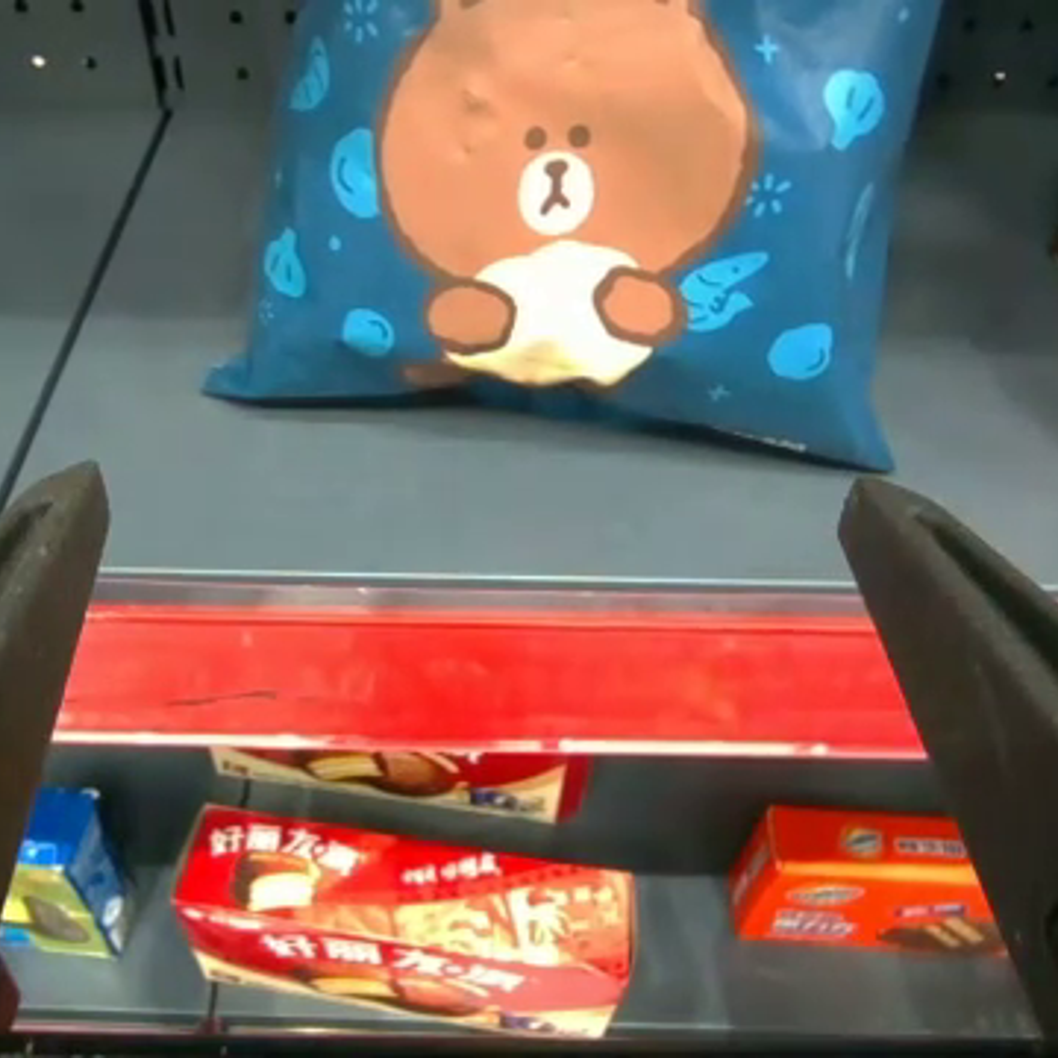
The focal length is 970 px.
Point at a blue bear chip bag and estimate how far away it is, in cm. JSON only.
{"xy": [565, 177], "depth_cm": 23.3}
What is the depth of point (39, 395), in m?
0.32
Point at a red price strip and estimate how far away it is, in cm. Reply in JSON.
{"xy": [448, 677], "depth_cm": 27.3}
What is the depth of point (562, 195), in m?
0.23
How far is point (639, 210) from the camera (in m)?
0.24
